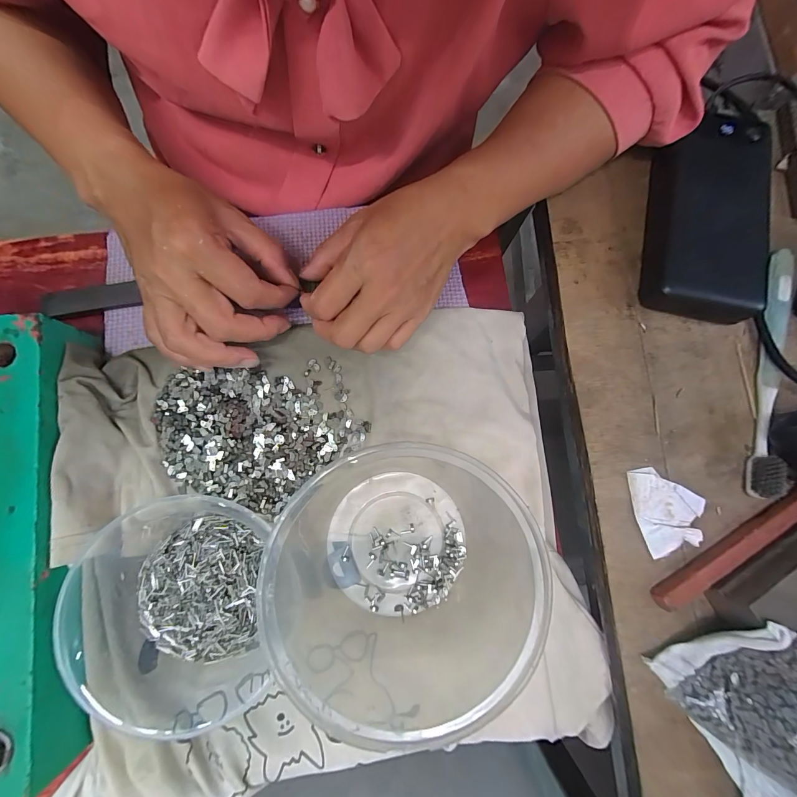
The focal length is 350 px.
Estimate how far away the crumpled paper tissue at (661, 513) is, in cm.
22.6
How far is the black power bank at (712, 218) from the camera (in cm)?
25.4
